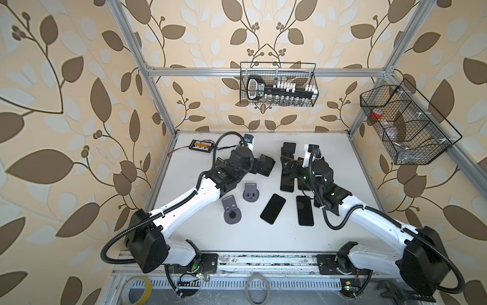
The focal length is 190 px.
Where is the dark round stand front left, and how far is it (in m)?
(232, 214), 0.877 m
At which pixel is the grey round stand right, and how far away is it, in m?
(250, 194), 0.900 m
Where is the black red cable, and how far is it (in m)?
(186, 146), 1.144 m
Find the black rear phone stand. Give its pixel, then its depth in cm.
(288, 150), 104.3 cm
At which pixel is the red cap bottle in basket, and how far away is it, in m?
(378, 113), 0.896 m
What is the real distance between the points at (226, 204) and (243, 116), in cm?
58.2
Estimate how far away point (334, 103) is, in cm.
109.6
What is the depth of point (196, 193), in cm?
49.6
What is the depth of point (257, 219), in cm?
87.1
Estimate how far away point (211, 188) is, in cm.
52.0
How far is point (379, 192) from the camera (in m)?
1.006
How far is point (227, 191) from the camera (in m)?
0.554
